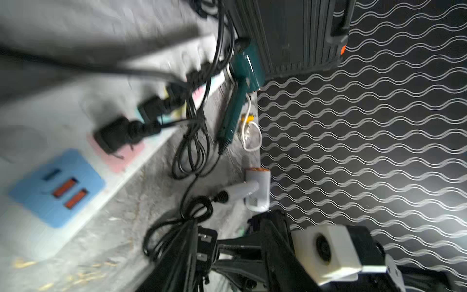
[request] If the image were rotated 90 degrees counterclockwise, would the dark green blow dryer at [245, 66] be below or above the white power strip at [49, 123]?
[reply] above
[request] Moving your eyes downward from the top of the picture, which do you hit first: the white power strip at [49, 123] or the dark green blow dryer at [245, 66]?
[reply] the dark green blow dryer
[request] If someone who confuses left with right were asked to point at the object on the left here, which would they point at, the white power strip at [49, 123] or the dark green blow dryer at [245, 66]?
[reply] the dark green blow dryer
